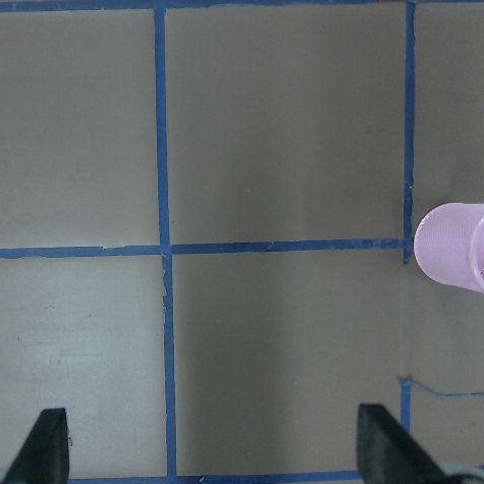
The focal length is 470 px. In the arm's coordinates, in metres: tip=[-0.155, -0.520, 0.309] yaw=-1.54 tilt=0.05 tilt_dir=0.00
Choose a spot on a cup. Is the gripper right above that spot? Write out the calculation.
Cup: at (456, 233)
Where the gripper would land: (185, 285)
Gap right in the image: about 0.230 m
Gap up in the image: about 0.052 m
Image right, in the arm's axes = (cos(yaw), sin(yaw)) = (cos(-1.54), sin(-1.54)) = (0.031, -1.000)
Image up, in the arm's axes = (-sin(yaw), cos(yaw)) = (1.000, 0.031)
Move = gap right * image right + gap up * image up = 0.230 * (0.031, -1.000) + 0.052 * (1.000, 0.031) = (0.059, -0.228) m
New position = tip + move = (-0.155, -0.520) + (0.059, -0.228) = (-0.096, -0.748) m
Length of the move = sqrt(0.059^2 + (-0.228)^2) = 0.236 m
Lined up (within 0.02 m)? 0.236 >= 0.02, so no
